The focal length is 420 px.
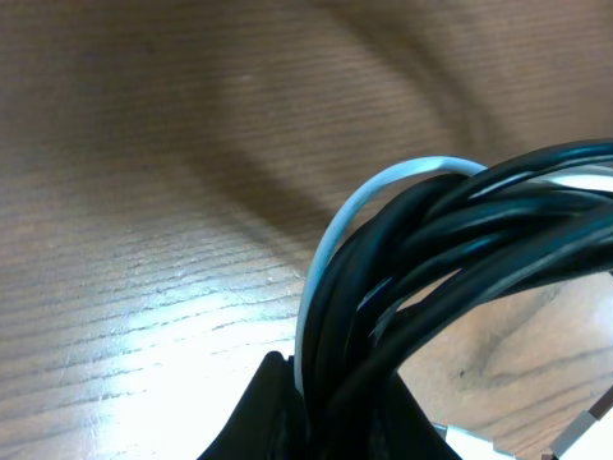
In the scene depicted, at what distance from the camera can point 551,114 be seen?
21.9cm

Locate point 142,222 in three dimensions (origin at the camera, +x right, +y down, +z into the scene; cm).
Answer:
(-6.6, -0.3, 17.2)

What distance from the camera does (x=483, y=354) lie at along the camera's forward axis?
226 mm

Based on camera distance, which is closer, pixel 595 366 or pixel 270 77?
pixel 270 77

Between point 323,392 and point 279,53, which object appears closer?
point 323,392

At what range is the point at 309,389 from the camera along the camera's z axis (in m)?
0.075

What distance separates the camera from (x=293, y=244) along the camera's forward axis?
19.0cm

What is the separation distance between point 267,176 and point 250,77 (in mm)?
42

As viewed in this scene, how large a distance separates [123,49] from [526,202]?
156mm

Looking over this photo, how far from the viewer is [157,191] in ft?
0.563

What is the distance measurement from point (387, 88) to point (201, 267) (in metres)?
0.117

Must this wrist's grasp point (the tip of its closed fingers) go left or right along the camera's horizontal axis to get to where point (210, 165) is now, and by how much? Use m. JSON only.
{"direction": "left", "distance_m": 0.044}

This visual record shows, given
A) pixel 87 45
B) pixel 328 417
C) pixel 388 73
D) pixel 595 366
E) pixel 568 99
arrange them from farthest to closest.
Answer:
pixel 595 366, pixel 568 99, pixel 388 73, pixel 87 45, pixel 328 417

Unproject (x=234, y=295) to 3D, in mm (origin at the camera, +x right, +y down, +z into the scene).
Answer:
(-32, 29, 185)

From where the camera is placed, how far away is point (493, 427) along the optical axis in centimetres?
23.4

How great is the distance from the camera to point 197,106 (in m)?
0.172

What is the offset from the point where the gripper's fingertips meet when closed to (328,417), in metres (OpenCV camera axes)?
(0.000, -0.004, -0.028)

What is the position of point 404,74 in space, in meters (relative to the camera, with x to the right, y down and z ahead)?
(0.046, -0.073, 0.194)

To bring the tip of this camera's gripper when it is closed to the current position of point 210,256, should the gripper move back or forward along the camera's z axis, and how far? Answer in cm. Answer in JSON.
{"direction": "forward", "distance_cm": 8.5}

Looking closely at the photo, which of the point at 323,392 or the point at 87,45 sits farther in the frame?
the point at 87,45

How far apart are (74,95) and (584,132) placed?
25.5cm

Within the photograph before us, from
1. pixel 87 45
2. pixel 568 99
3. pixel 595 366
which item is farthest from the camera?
pixel 595 366

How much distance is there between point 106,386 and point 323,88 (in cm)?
15.7

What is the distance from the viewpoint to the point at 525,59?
211 millimetres

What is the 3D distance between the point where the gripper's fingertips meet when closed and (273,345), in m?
0.101

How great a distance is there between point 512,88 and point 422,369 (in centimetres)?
15.5

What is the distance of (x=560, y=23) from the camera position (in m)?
0.214
